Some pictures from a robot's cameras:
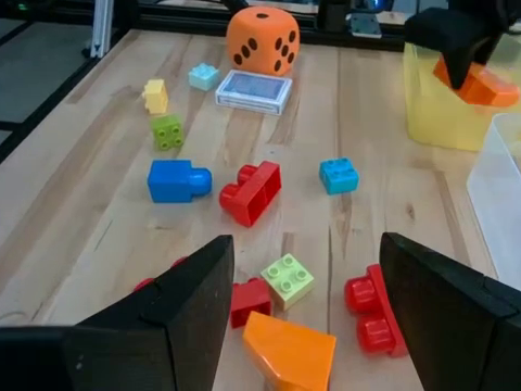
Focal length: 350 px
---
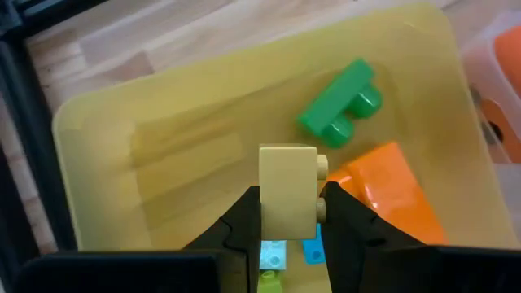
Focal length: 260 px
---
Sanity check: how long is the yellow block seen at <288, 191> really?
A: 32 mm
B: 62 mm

A: 32 mm

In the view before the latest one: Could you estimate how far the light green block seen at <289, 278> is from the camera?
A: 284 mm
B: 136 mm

A: 284 mm

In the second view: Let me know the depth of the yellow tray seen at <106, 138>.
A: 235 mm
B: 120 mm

A: 235 mm

